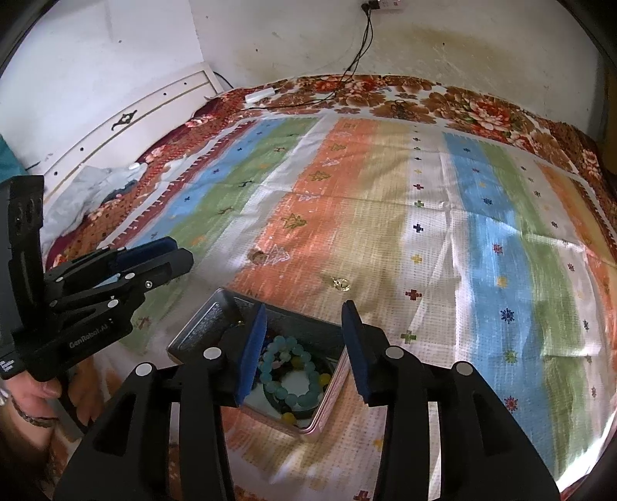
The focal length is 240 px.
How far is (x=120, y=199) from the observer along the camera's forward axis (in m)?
0.535

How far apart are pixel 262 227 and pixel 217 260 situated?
3.54 inches

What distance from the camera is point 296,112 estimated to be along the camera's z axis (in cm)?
74.7

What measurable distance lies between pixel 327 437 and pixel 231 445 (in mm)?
91

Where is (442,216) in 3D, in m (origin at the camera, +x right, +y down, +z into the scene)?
(0.216, -0.059, 0.335)

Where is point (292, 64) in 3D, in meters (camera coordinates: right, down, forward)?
(-0.074, -0.906, 0.879)

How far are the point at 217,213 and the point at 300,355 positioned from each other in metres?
0.310

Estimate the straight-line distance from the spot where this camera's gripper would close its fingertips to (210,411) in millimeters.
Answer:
83

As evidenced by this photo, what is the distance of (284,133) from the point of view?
629mm

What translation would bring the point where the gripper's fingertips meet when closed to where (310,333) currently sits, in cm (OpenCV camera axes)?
(0.1, 3.7, 7.8)

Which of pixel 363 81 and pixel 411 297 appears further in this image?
pixel 363 81

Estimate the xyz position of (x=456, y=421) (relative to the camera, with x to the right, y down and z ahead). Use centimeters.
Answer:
(4.4, 5.0, 4.6)

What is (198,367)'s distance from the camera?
69 mm

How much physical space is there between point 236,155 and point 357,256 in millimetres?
459

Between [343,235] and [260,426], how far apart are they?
270 millimetres

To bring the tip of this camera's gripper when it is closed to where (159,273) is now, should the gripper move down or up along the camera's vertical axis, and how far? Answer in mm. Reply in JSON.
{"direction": "up", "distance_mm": 23}

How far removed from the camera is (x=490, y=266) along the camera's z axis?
0.267 meters

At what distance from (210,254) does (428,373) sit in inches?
13.42

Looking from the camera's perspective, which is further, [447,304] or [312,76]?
[312,76]

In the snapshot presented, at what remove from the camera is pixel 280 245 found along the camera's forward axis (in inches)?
13.70

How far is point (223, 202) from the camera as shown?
439 millimetres

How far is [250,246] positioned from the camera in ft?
1.148

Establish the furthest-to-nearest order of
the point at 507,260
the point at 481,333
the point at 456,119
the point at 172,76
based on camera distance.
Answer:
the point at 172,76 → the point at 456,119 → the point at 507,260 → the point at 481,333

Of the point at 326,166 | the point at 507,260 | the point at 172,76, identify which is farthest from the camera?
the point at 172,76

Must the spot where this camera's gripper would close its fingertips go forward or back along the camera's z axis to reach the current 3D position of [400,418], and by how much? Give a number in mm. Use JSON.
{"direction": "back", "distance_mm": 79}

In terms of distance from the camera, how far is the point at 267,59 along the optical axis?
34.74 inches

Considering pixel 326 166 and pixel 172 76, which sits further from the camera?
pixel 172 76
